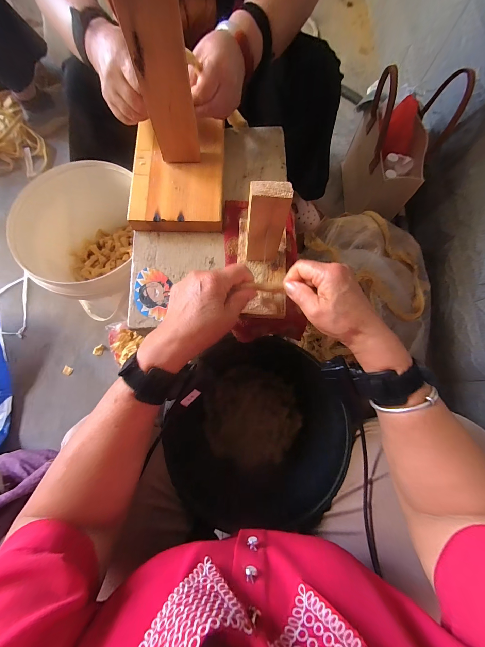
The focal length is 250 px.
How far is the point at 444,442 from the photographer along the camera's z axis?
23.2 cm

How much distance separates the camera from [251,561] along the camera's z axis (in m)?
0.22

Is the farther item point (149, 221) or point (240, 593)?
point (149, 221)

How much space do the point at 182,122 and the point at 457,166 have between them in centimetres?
79.9

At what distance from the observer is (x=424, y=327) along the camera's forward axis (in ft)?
2.27

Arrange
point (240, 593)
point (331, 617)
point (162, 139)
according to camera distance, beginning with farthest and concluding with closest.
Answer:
point (162, 139) → point (240, 593) → point (331, 617)

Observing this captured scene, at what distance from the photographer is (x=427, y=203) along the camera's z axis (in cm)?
81.1

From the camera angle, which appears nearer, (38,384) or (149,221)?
(149,221)

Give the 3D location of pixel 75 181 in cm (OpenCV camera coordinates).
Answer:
(-39.8, -33.8, 59.9)

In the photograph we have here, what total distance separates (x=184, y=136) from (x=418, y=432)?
1.518 ft

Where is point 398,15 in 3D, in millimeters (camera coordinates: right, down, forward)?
(590, -1167, 950)

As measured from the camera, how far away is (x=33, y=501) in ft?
0.77

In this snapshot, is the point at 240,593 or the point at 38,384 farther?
the point at 38,384

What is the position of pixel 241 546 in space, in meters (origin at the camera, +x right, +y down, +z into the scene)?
(-0.001, 0.207, 0.233)

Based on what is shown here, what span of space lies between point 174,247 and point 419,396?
0.37 meters

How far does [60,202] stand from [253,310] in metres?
0.57

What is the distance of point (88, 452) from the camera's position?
0.771 feet

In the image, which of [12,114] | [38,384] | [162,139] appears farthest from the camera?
[12,114]

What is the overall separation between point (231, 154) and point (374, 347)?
15.51 inches

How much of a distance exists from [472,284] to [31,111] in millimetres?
1585

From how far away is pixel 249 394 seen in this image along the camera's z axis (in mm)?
663

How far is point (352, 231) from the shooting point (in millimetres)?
681

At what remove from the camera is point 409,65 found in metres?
0.92
